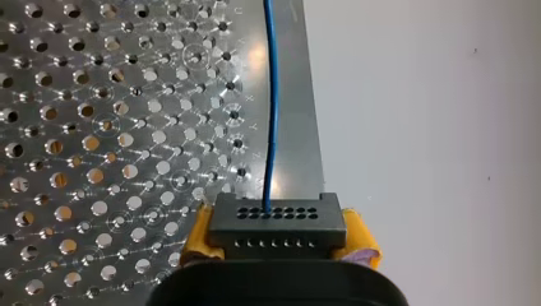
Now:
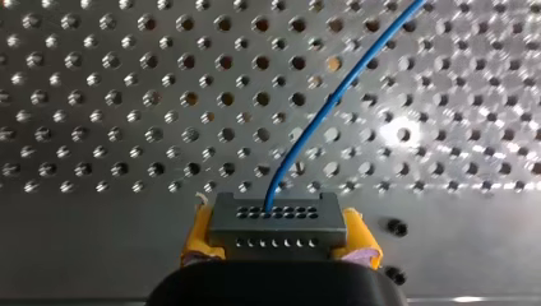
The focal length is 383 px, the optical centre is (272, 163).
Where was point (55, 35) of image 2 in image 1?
out of view
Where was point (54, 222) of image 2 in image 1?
out of view
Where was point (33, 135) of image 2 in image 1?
out of view
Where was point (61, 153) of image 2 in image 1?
out of view
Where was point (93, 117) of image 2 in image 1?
out of view
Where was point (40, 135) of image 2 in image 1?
out of view
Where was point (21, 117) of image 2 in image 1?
out of view
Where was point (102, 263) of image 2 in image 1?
out of view
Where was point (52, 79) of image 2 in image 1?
out of view
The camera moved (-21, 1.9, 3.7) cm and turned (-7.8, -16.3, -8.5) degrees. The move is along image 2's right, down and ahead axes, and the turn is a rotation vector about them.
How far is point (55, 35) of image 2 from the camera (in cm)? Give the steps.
Same point in image 1: out of view, so can't triangulate
Depth: about 20.4 cm
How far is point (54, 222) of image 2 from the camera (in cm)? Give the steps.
Same point in image 1: out of view, so can't triangulate
Depth: about 21.9 cm
